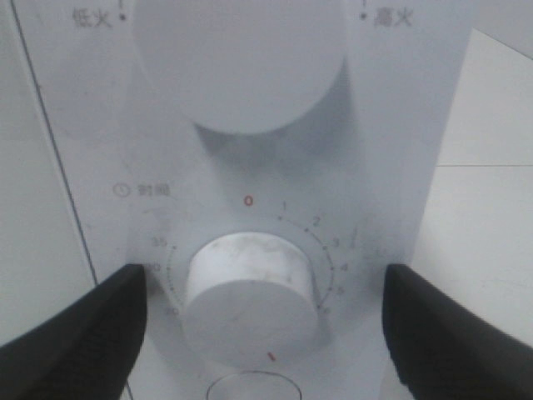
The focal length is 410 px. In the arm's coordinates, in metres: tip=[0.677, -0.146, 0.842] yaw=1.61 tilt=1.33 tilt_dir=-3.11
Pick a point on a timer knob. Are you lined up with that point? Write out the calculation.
Timer knob: pixel (251, 287)
Going straight down, the gripper lands at: (267, 292)
Offset right in the picture ≈ -0.004 m
Offset up in the picture ≈ -0.011 m
Picture right, in the arm's axes = (cos(yaw), sin(yaw)) = (cos(1.61), sin(1.61)) = (-0.039, 0.999)
Picture up, in the arm's axes = (-sin(yaw), cos(yaw)) = (-0.999, -0.039)
Move = offset right × picture right + offset up × picture up = -0.004 × (-0.039, 0.999) + (-0.011) × (-0.999, -0.039) = (0.011, -0.004) m
Goal = tip + move = (0.677, -0.146) + (0.011, -0.004) = (0.688, -0.150) m
Length of the move = √(0.011² + (-0.004)²) = 0.012 m
Lined up (within 0.02 m)? 0.012 < 0.02, so yes
